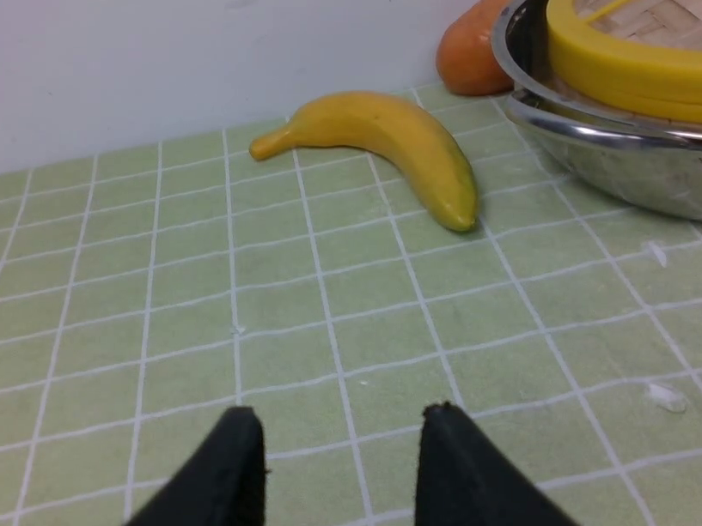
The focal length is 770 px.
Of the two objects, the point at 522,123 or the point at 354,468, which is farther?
the point at 522,123

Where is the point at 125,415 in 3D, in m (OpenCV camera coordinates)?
(-0.100, 0.068, 0.339)

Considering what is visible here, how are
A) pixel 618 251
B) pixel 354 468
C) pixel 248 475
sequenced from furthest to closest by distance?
pixel 618 251, pixel 354 468, pixel 248 475

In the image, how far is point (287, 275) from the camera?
405 mm

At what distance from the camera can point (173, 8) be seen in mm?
496

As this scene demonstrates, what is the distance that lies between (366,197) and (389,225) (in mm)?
33

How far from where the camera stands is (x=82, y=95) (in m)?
0.52

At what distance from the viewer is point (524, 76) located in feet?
1.32

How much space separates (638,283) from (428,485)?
0.29 m

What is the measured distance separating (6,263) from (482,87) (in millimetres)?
323

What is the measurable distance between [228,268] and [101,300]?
0.07 m

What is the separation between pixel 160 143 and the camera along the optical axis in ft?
1.78

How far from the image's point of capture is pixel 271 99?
1.812 ft

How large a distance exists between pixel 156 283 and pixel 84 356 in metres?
0.06

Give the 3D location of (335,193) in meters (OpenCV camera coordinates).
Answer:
(-0.009, -0.042, 0.463)

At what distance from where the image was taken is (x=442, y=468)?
0.322 ft

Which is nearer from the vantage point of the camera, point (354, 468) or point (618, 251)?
point (354, 468)

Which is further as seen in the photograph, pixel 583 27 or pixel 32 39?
pixel 32 39

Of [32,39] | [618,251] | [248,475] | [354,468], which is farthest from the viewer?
[32,39]

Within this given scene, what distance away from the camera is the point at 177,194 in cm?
48.4

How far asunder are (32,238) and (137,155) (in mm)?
103

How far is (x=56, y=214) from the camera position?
482 millimetres

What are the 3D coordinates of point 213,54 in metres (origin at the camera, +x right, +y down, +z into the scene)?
(-0.093, -0.141, 0.523)
